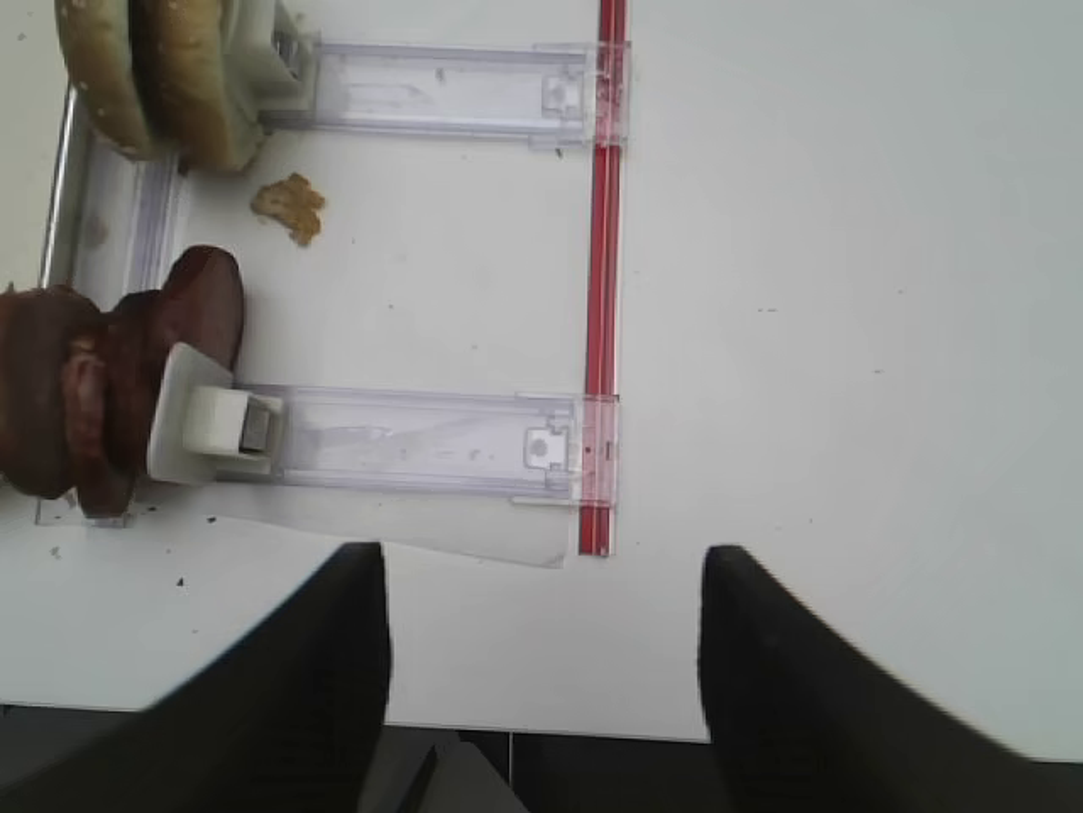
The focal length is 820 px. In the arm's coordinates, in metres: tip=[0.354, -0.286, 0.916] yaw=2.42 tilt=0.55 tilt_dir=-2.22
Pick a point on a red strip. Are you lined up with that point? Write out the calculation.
Red strip: pixel (596, 520)
Spot straight below the gripper: (562, 560)
Error right in the image ≈ 0.012 m
Error up in the image ≈ 0.013 m
Image right, in the arm's axes = (cos(yaw), sin(yaw)) = (cos(2.42), sin(2.42)) = (-0.751, 0.661)
Image up, in the arm's axes = (-sin(yaw), cos(yaw)) = (-0.661, -0.751)
Move = error right × image right + error up × image up = 0.012 × (-0.751, 0.661) + 0.013 × (-0.661, -0.751) = (-0.018, -0.002) m
Goal = tip + move = (0.354, -0.286) + (-0.018, -0.002) = (0.336, -0.288) m
Length of the move = √((-0.018)² + (-0.002)²) = 0.018 m
Lined up (within 0.02 m)? 0.018 < 0.02, so yes
